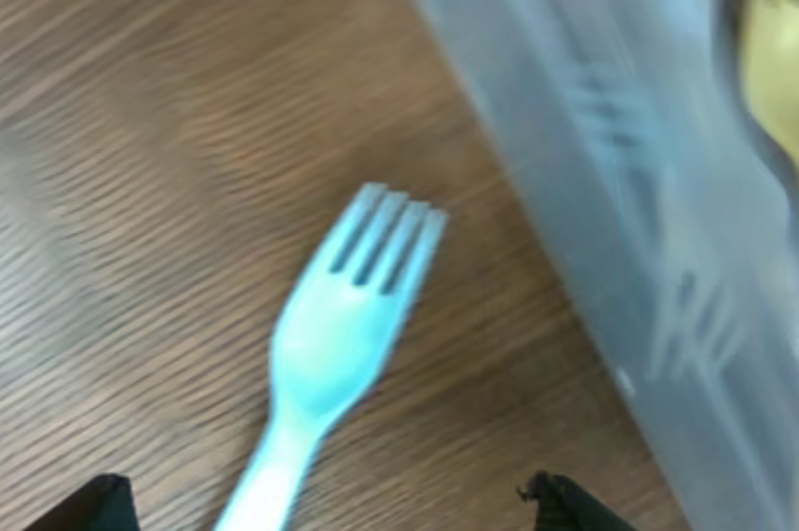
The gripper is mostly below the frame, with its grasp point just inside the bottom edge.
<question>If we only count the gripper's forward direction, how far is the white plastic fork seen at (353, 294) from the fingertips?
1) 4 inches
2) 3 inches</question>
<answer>2</answer>
